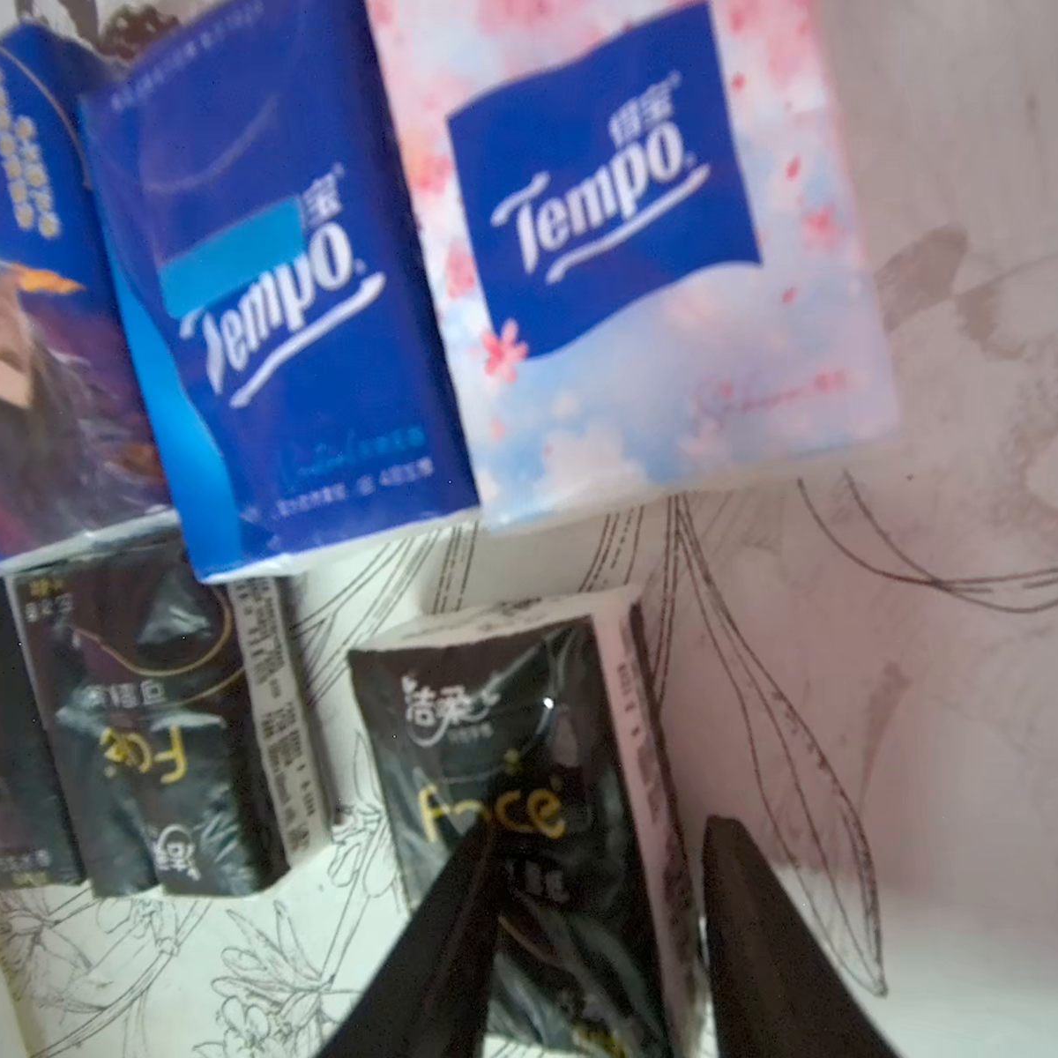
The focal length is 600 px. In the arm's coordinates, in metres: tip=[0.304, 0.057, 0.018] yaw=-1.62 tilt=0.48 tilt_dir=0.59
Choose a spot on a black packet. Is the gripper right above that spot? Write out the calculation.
Black packet: pixel (504, 732)
Where the gripper would land: (608, 857)
Offset right in the image ≈ -0.012 m
Offset up in the image ≈ 0.022 m
Image right, in the arm's axes = (cos(yaw), sin(yaw)) = (cos(-1.62), sin(-1.62)) = (-0.049, -0.999)
Image up, in the arm's axes = (-sin(yaw), cos(yaw)) = (0.999, -0.049)
Move = offset right × image right + offset up × image up = -0.012 × (-0.049, -0.999) + 0.022 × (0.999, -0.049) = (0.023, 0.011) m
Target = tip + move = (0.304, 0.057) + (0.023, 0.011) = (0.327, 0.068) m
Length of the move = √(0.023² + 0.011²) = 0.025 m
Lined up (within 0.02 m)? 0.025 ≥ 0.02, so no
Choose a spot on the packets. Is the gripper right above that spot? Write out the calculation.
Packets: pixel (286, 304)
Where the gripper would land: (608, 857)
Offset right in the image ≈ -0.040 m
Offset up in the image ≈ 0.078 m
Image right, in the arm's axes = (cos(yaw), sin(yaw)) = (cos(-1.62), sin(-1.62)) = (-0.049, -0.999)
Image up, in the arm's axes = (-sin(yaw), cos(yaw)) = (0.999, -0.049)
Move = offset right × image right + offset up × image up = -0.040 × (-0.049, -0.999) + 0.078 × (0.999, -0.049) = (0.080, 0.036) m
Target = tip + move = (0.304, 0.057) + (0.080, 0.036) = (0.384, 0.093) m
Length of the move = √(0.080² + 0.036²) = 0.088 m
Lined up (within 0.02 m)? 0.088 ≥ 0.02, so no
